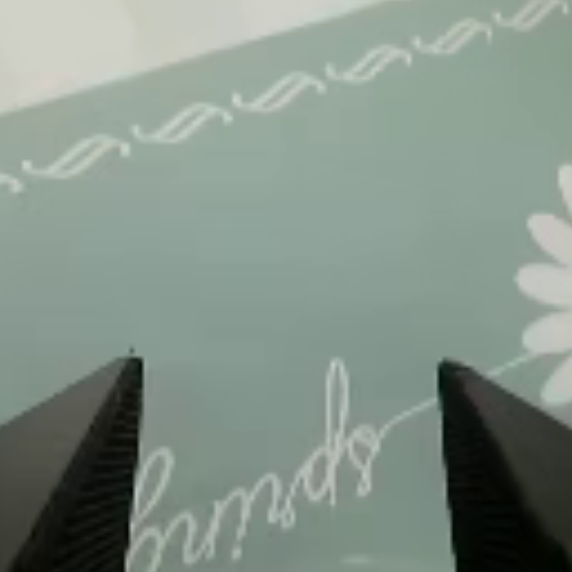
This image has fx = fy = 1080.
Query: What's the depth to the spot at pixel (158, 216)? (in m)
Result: Around 0.331 m.
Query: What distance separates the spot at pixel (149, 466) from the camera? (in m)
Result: Around 0.330 m.
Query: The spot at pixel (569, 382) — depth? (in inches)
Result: Around 15.1 in.
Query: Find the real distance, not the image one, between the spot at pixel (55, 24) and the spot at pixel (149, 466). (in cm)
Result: Around 13.6 cm.
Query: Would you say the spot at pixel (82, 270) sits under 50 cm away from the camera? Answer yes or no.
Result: Yes.
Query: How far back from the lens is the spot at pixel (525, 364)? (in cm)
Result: Around 37.8 cm.
